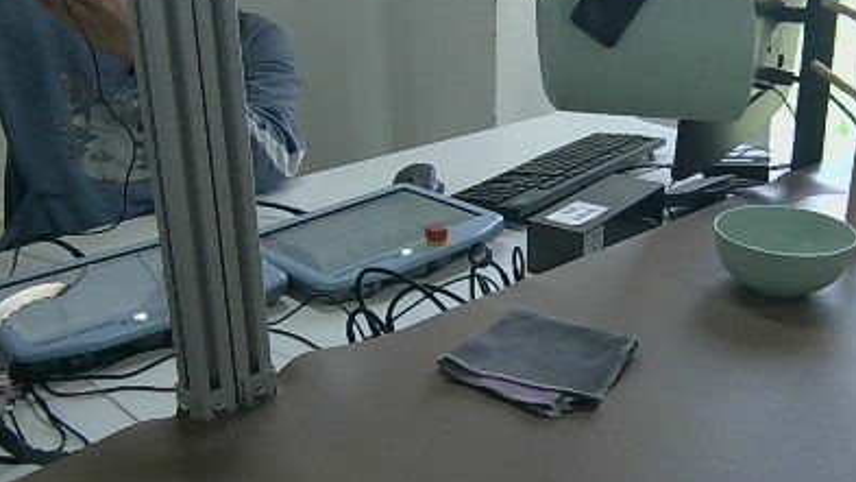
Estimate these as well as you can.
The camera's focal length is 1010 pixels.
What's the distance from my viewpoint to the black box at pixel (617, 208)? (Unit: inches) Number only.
50.4
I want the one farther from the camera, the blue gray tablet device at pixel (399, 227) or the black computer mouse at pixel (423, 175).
black computer mouse
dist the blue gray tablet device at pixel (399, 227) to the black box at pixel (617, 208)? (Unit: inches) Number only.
11.0
